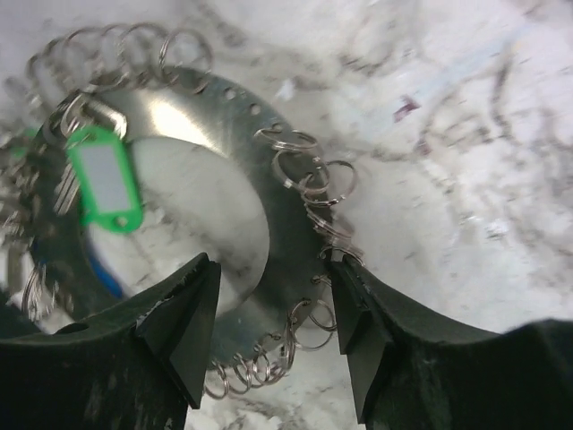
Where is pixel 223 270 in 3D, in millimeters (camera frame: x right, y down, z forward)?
(-30, 25, 162)

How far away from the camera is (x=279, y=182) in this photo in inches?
5.65

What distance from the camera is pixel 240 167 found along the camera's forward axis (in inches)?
5.73

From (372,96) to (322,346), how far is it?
4.49 inches

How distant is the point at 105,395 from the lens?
6.2 centimetres

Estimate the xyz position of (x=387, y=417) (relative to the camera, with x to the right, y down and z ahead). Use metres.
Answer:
(0.020, 0.042, 0.073)

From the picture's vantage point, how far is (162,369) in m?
0.087

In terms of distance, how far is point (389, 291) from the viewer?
0.331 ft

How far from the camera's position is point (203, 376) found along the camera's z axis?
0.125m

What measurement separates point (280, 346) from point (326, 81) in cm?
12.0

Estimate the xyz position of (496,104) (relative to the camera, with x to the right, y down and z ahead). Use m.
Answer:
(0.076, -0.042, 0.127)

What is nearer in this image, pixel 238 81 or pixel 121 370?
pixel 121 370

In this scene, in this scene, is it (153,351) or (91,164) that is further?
(91,164)

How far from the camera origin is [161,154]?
0.488 feet

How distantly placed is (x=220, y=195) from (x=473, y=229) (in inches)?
4.17

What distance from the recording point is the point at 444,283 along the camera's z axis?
0.495 ft

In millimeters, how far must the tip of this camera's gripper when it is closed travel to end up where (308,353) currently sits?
53

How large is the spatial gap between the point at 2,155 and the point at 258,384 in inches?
6.32

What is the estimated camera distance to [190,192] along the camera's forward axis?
152 millimetres

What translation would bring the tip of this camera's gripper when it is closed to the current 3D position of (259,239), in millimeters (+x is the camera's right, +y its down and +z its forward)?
(-7, -10, 6)

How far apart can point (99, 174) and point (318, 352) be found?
12.7cm

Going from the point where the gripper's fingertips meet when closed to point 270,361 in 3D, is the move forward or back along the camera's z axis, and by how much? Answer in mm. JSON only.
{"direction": "forward", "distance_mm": 23}

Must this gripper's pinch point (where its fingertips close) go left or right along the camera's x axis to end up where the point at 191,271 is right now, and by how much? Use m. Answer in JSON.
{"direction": "left", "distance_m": 0.028}

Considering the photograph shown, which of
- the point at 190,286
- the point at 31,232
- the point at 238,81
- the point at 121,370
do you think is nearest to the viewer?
the point at 121,370

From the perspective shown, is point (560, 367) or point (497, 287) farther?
point (497, 287)

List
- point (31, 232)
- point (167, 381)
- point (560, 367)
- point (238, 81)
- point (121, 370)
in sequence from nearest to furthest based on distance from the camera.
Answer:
point (560, 367), point (121, 370), point (167, 381), point (238, 81), point (31, 232)

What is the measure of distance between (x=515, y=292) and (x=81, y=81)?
0.203 m
